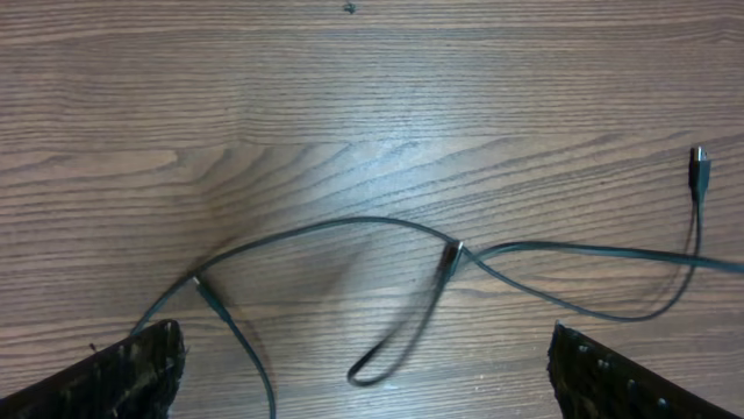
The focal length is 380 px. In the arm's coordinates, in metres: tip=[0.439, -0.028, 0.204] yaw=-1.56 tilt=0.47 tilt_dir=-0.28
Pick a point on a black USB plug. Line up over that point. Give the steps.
Black USB plug: at (699, 156)
Where the gripper would land: (333, 249)
Gap right in the image ~ 0.336 m
Gap up in the image ~ 0.083 m
Image right, in the arm's axes = (cos(yaw), sin(yaw)) = (cos(-1.56), sin(-1.56)) = (0.011, -1.000)
Image up, in the arm's axes = (-sin(yaw), cos(yaw)) = (1.000, 0.011)
Move = gap right * image right + gap up * image up = 0.336 * (0.011, -1.000) + 0.083 * (1.000, 0.011) = (0.087, -0.335) m
New position = tip + move = (0.439, -0.028) + (0.087, -0.335) = (0.526, -0.363) m
Distance to move = sqrt(0.087**2 + (-0.335)**2) = 0.346 m
Lined up before moving (within 0.02 m)? 0.346 >= 0.02, so no
